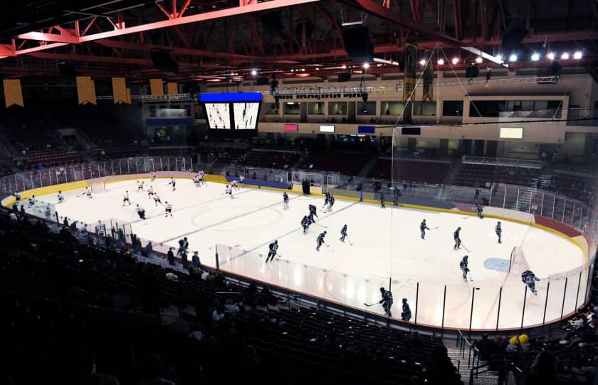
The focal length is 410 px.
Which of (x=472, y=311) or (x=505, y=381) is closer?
(x=505, y=381)

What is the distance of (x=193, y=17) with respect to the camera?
8938 mm

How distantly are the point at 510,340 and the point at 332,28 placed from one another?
40.1 ft

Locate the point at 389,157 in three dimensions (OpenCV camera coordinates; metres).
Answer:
(7.22, -2.80, 33.00)

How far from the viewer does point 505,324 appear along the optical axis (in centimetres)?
1068

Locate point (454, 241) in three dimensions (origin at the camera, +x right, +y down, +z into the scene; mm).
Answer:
(7011, 2198, 18688)

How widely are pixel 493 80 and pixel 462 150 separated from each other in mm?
4906

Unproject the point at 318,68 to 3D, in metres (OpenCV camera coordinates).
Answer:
(1.15, -7.30, 24.36)

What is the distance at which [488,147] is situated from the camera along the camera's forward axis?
28016 millimetres

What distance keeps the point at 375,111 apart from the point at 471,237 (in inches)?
789

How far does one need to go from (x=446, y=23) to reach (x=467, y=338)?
39.6 feet

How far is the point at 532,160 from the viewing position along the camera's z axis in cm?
1895

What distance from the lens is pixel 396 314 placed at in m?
11.6

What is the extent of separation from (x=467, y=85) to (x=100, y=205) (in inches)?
1014

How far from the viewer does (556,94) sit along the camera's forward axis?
1009 inches

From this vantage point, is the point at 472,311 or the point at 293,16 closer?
the point at 472,311

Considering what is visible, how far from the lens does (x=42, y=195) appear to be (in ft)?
96.1

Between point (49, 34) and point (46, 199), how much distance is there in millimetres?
20739

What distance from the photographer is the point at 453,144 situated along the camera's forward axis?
3103cm

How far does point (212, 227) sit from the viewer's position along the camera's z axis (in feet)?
69.4

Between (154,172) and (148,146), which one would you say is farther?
(148,146)

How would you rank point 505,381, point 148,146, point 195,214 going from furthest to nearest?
1. point 148,146
2. point 195,214
3. point 505,381

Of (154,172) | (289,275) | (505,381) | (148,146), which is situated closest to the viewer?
(505,381)
